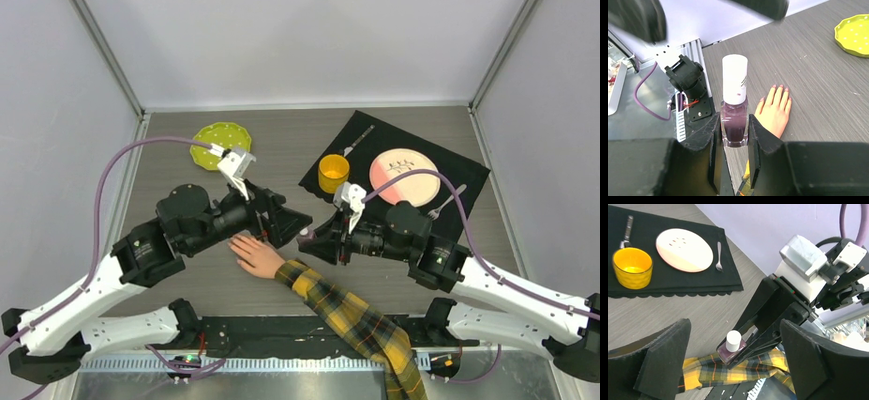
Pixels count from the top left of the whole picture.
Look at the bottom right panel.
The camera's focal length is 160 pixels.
Input: How far is it from the fingertips to the cap at <733, 340>?
Output: Approx. 1.1 inches
